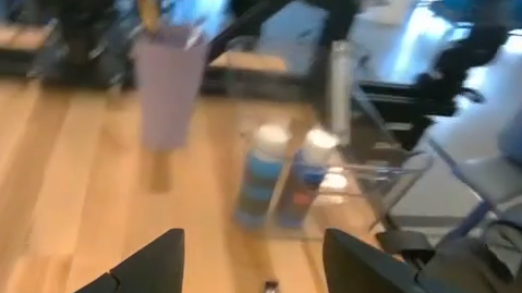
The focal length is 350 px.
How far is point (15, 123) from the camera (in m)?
0.424
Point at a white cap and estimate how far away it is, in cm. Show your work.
Pixel: (320, 142)
Edge pixels: (310, 163), (326, 132)
Size in the image = √((326 − 310)² + (163 − 132)²) = 35 px
Actual size ≈ 3.1 cm
Depth = focal length × actual size / size in the image = 350 × 3.1 / 35 = 31.0 cm
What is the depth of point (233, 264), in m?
0.321
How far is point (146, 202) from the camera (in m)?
0.362
